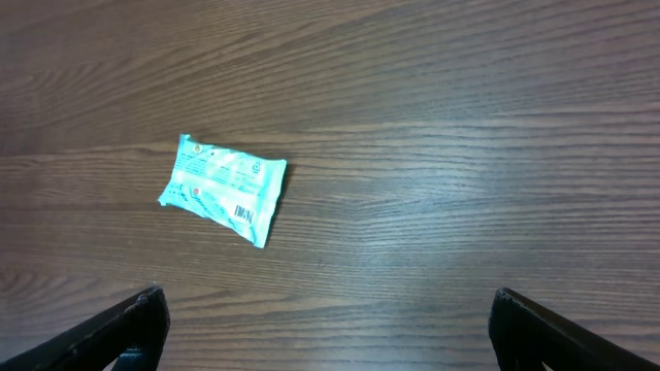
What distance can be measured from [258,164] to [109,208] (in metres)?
0.22

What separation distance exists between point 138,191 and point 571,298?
1.455 ft

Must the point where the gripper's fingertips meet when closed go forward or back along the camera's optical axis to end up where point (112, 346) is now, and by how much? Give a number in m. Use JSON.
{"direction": "back", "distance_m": 0.023}

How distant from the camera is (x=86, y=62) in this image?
0.46 m

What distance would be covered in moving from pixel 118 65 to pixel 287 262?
0.35 meters

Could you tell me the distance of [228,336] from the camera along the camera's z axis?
33.5 centimetres

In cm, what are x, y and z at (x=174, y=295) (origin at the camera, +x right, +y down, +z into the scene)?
(-16.5, 12.1, 36.1)

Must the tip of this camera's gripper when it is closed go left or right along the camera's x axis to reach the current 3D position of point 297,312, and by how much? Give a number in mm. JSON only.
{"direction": "left", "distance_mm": 28}

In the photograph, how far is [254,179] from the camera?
326 mm

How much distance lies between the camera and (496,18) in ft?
0.99

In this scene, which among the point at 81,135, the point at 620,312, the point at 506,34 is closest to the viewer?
the point at 620,312

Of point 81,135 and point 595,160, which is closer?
point 595,160

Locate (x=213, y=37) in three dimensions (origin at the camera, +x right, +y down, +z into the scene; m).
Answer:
(-0.135, -0.175, 0.397)

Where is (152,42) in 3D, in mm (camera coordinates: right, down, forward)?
(-225, -182, 428)

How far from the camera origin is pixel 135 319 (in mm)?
80

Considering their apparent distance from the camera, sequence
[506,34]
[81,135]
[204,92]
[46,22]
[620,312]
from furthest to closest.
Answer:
[46,22] → [81,135] → [204,92] → [506,34] → [620,312]

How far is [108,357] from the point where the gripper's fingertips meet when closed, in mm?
52

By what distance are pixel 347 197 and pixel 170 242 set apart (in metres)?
0.21

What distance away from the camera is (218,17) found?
1.313ft

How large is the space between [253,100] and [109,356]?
12.76 inches

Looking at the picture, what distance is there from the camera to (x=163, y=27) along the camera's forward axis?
1.395 ft

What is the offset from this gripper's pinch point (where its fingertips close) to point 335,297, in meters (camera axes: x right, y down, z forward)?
(0.008, 0.070, 0.213)

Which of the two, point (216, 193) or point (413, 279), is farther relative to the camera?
point (216, 193)

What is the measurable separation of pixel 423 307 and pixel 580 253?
0.419 ft

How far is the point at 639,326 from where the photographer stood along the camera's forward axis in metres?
0.24

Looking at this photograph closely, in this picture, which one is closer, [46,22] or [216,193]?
[216,193]

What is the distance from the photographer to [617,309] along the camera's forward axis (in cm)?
24.4
